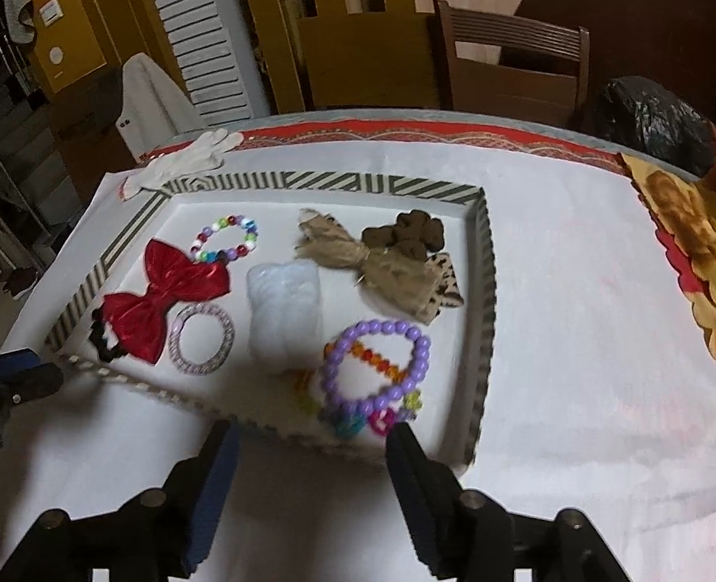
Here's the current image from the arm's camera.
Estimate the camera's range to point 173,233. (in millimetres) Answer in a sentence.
Relative to the camera, point 173,233 sits at a depth of 339 mm.
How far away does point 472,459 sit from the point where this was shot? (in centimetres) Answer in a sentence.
Point 472,459 is at a depth of 14.5 cm.
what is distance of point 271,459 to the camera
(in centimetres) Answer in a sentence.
The distance between the lens and point 271,459 is 18.7 cm.
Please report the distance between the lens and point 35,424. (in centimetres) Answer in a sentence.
Seen from the camera, point 35,424 lies at a depth of 20.1 cm.
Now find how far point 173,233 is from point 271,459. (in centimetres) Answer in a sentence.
The 3D distance between point 271,459 and point 173,233 comes to 26.4 cm.
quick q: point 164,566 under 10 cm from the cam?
yes
